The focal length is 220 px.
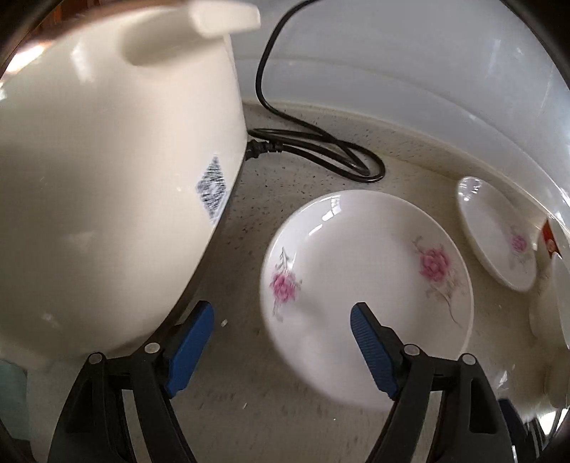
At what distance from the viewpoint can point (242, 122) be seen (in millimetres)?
141

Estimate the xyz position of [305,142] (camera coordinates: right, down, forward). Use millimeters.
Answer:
(23, -101, 203)

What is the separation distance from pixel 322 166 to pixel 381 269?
0.107 meters

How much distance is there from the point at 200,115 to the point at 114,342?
0.115 m

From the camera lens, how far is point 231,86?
0.108 m

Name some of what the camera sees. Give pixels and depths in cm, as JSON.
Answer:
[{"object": "flowered plate", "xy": [367, 285], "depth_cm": 14.5}, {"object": "cream cooker", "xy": [107, 178], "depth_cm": 5.0}]

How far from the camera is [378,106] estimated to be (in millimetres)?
187

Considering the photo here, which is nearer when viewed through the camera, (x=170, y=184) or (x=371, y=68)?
(x=170, y=184)

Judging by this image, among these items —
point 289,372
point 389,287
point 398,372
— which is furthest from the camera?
point 389,287

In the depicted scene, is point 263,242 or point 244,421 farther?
point 263,242

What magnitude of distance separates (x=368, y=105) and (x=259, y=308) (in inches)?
8.92

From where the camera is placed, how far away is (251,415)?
101mm

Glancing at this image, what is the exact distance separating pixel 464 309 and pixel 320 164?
17.4cm

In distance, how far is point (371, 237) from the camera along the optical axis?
0.165 metres

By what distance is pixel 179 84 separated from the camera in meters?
0.061

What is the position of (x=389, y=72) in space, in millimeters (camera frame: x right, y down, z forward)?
(108, -170, 150)

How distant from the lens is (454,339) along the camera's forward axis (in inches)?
4.23

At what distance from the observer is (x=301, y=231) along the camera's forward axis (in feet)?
0.484
